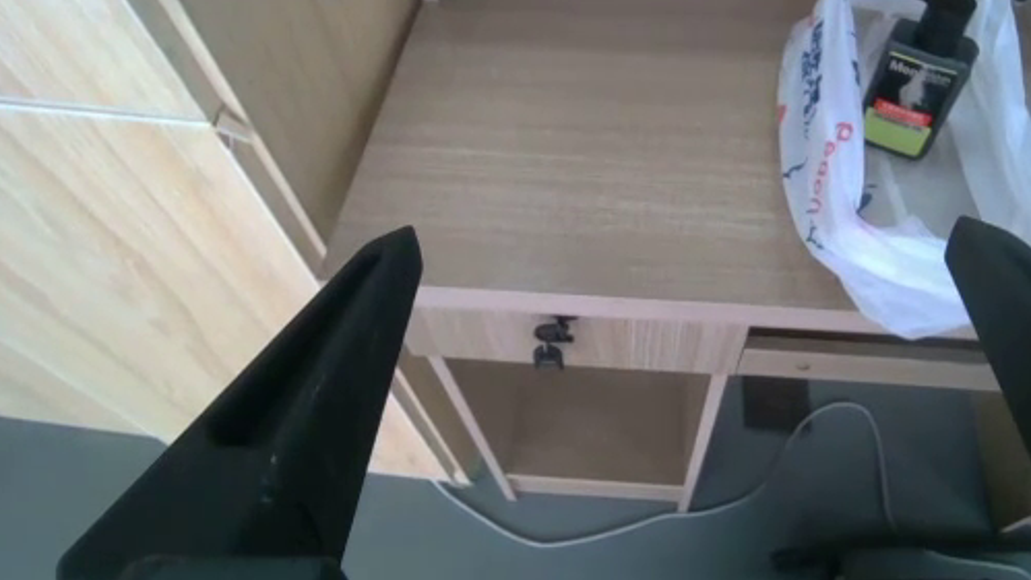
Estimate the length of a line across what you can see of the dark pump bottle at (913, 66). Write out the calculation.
Real size ≈ 6.0 cm
Endpoints: (884, 54), (962, 87)
Size in pixels = √((962 − 884)² + (87 − 54)²) = 85 px
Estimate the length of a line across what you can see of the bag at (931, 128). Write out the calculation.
Real size ≈ 17.0 cm
Endpoints: (781, 163), (1024, 108)
Size in pixels = √((1024 − 781)² + (163 − 108)²) = 249 px
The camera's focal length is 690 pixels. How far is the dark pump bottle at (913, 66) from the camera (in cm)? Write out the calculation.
Distance = focal length × real size / size in pixels = 690 × 6.0 / 85 = 48.7 cm
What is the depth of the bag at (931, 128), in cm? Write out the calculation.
Distance = focal length × real size / size in pixels = 690 × 17.0 / 249 = 47.1 cm
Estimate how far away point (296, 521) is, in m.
0.083
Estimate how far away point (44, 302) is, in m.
0.680
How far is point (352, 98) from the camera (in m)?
0.572
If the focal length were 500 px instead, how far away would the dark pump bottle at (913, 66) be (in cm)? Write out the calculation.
Distance = focal length × real size / size in pixels = 500 × 6.0 / 85 = 35.3 cm
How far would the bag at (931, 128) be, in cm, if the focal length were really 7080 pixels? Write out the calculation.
Distance = focal length × real size / size in pixels = 7080 × 17.0 / 249 = 483.4 cm
